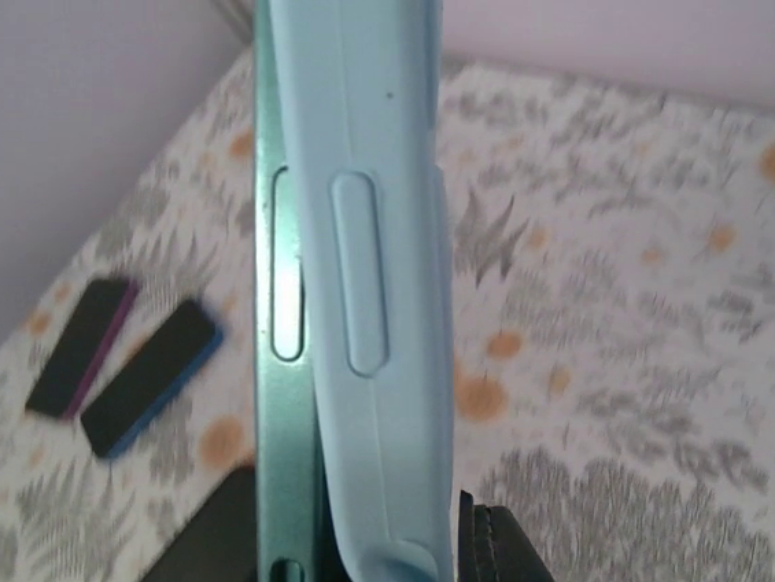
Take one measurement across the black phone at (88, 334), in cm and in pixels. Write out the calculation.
Real span ≈ 14.1 cm
Endpoints: (47, 415), (117, 279)
Span in the image = √((117 − 47)² + (415 − 279)²) = 153 px
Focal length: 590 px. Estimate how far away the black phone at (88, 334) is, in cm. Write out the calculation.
Distance = focal length × real span ÷ span in the image = 590 × 14.1 ÷ 153 = 54.4 cm
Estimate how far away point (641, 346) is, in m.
0.347
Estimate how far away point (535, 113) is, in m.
0.463
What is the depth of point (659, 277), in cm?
36.1
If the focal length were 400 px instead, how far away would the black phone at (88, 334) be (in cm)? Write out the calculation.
Distance = focal length × real span ÷ span in the image = 400 × 14.1 ÷ 153 = 36.9 cm
